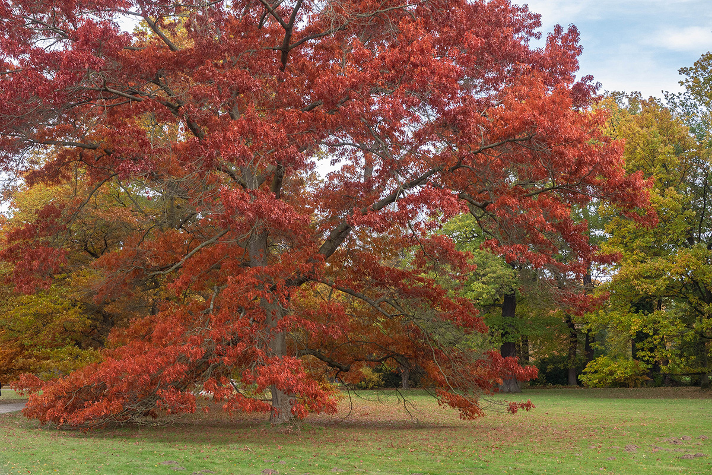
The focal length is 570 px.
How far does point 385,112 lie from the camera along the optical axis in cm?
1043

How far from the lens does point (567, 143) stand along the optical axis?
33.3 ft

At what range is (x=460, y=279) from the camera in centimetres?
1477

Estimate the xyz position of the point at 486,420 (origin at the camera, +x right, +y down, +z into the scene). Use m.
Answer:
(3.96, 5.55, 17.42)

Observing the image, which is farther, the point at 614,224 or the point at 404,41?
the point at 614,224

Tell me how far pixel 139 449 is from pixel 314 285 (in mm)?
5492

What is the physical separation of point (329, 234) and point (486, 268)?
14444 millimetres

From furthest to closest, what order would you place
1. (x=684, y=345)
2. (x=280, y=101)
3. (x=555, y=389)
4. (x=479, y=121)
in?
(x=555, y=389) → (x=684, y=345) → (x=280, y=101) → (x=479, y=121)

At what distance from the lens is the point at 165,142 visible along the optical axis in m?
15.0

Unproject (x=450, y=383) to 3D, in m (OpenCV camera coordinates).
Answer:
(2.37, 3.67, 14.35)

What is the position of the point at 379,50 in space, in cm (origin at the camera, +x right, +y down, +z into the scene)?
(49, -392, 1202)

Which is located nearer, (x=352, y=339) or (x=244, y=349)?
(x=244, y=349)

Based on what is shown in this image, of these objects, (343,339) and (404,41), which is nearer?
(404,41)

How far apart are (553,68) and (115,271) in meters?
12.7

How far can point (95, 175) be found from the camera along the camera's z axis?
15.3 meters

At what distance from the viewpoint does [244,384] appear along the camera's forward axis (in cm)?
1223

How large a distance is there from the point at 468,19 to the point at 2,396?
102 ft

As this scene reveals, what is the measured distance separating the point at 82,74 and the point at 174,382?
6713mm

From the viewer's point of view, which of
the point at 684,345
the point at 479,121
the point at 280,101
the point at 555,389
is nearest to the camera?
the point at 479,121

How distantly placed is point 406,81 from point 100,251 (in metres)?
16.9

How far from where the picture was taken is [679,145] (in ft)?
88.1

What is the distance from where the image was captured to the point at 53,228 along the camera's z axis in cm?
1506

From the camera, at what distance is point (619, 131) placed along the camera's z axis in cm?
2823
